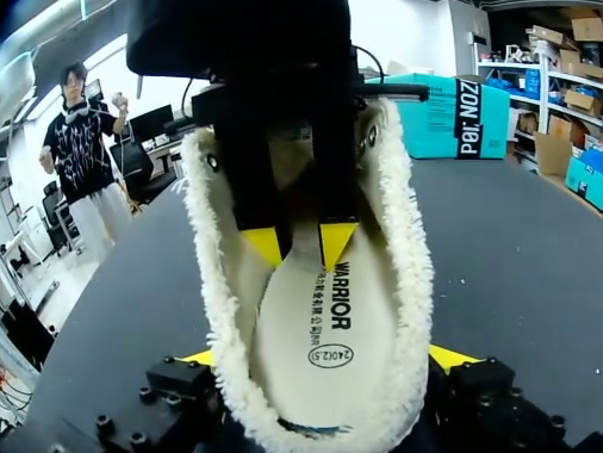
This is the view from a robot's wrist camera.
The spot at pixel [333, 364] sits 7.7 centimetres from the camera.
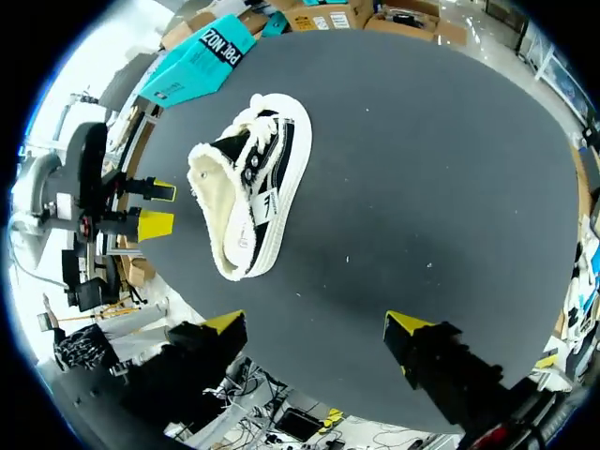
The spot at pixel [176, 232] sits 33.6 centimetres from the camera.
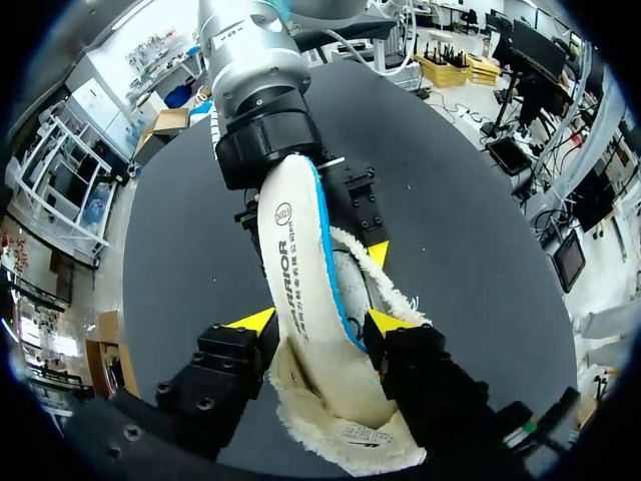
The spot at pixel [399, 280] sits 19.9 centimetres from the camera.
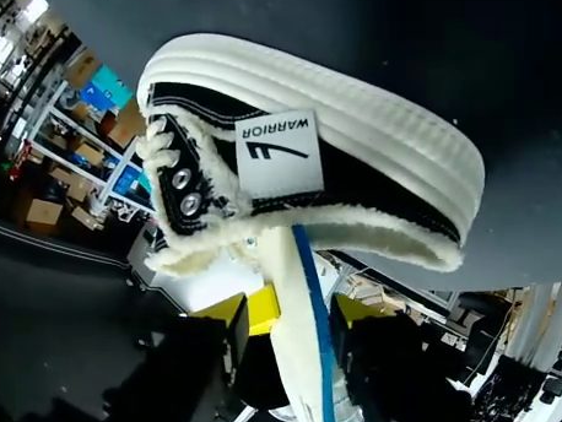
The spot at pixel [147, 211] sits 337.7 centimetres from the camera.
